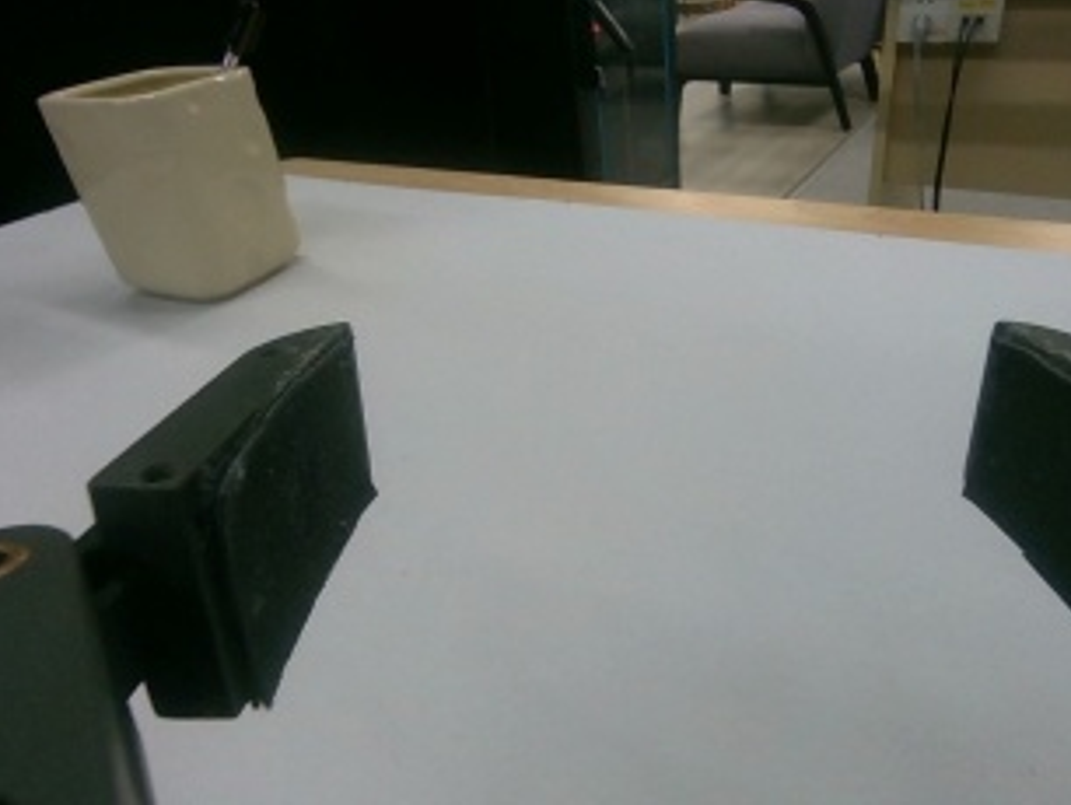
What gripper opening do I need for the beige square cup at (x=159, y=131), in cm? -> Approximately 9.9 cm.
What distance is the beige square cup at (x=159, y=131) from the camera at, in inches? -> It's about 14.2 in away.
